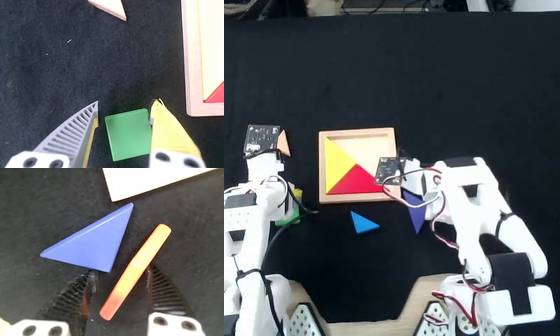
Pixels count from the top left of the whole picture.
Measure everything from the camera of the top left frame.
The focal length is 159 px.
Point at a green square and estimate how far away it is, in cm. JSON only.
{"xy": [127, 134], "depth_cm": 12.4}
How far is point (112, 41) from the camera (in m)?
0.132
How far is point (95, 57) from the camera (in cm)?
13.3
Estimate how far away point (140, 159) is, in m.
0.135
